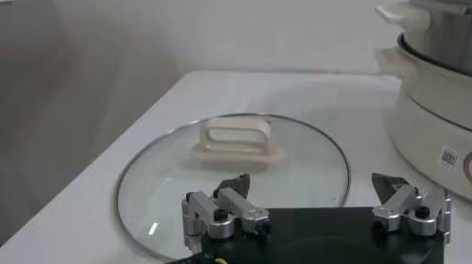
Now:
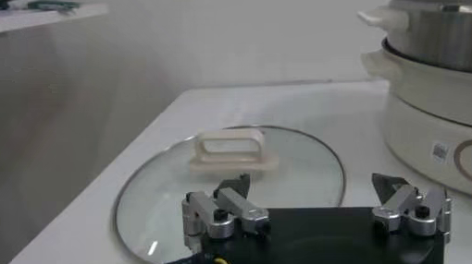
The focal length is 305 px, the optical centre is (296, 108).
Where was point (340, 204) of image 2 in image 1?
[342, 203]
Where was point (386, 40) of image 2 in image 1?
[402, 37]
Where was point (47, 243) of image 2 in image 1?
[47, 221]
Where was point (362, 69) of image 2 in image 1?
[374, 64]
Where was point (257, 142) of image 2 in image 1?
[264, 134]
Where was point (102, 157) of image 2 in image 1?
[103, 132]
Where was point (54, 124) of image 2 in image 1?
[56, 96]
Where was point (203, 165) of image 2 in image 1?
[206, 153]
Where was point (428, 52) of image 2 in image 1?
[447, 55]
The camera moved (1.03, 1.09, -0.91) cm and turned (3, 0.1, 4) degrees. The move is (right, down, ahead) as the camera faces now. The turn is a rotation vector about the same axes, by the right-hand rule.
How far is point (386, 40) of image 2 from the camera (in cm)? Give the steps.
In image 1: (402, 37)
Lens distortion: small
Without the rotation = (402, 37) rotated by (-3, -0.1, -4) degrees = (396, 47)
Disparity in x = 396 - 386 = 10 px
Pixels from centre = 396 - 296 = 100 px
Depth = (focal length · move right - pixels from centre · move ahead) / disparity = (305 · 1.03 - 100 · (-0.91)) / 10 = (314.15 - (-91)) / 10 = 405.15 / 10 = 40.5 cm
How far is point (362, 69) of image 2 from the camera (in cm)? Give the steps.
In image 1: (374, 64)
Lens distortion: small
Without the rotation = (374, 64) rotated by (-3, -0.1, -4) degrees = (370, 75)
Disparity in x = 370 - 362 = 8 px, too small to triangulate
Estimated depth ≈ 70.9 cm
